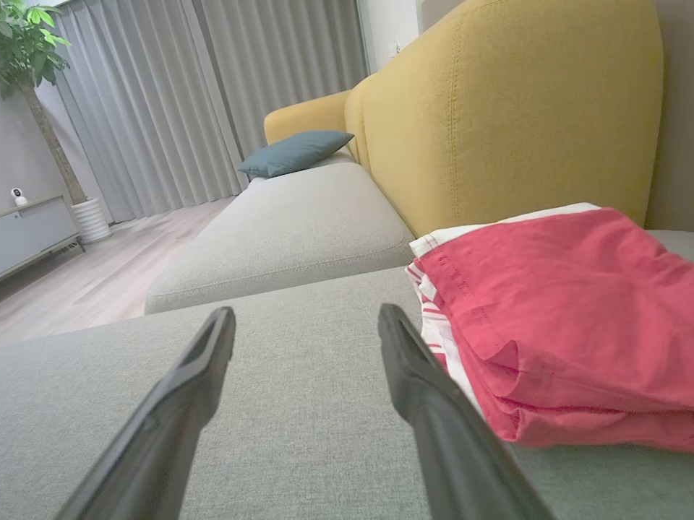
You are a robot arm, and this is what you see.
(1) How far into the scene is the point at (17, 401), counting from the camera?
[A] 31 centimeters
[B] 62 centimeters
Solution: A
(2) How far into the scene is the point at (217, 211), counting from the camera?
[A] 318 centimeters
[B] 921 centimeters
[C] 541 centimeters
Solution: A
(3) How far into the scene is the point at (325, 108), counting from the camera?
[A] 179 centimeters
[B] 118 centimeters
[C] 271 centimeters
Solution: C
(4) How far into the scene is the garment at pixel (577, 326), counting from the camera?
[A] 21 centimeters
[B] 5 centimeters
[C] 10 centimeters
Solution: A
(5) How far into the scene is the point at (518, 48), counting from the camera?
[A] 33 centimeters
[B] 23 centimeters
[C] 71 centimeters
[D] 48 centimeters
Solution: D
